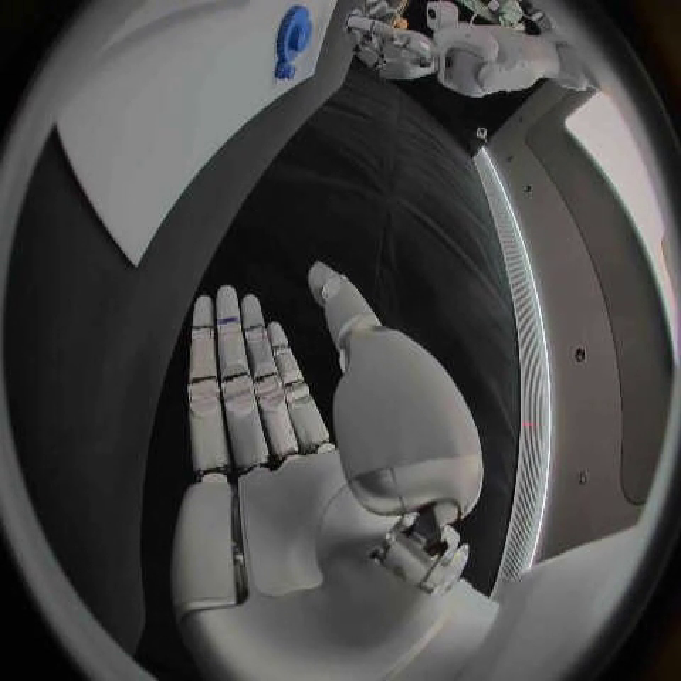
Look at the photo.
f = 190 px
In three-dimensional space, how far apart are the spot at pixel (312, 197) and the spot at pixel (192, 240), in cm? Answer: about 66.5 cm
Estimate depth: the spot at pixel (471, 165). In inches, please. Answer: about 71.9 in
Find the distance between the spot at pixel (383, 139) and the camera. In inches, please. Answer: about 40.7 in
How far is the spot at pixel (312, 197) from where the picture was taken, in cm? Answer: about 70.2 cm
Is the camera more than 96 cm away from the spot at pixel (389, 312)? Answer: no
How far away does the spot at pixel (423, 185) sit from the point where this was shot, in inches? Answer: about 42.2 in
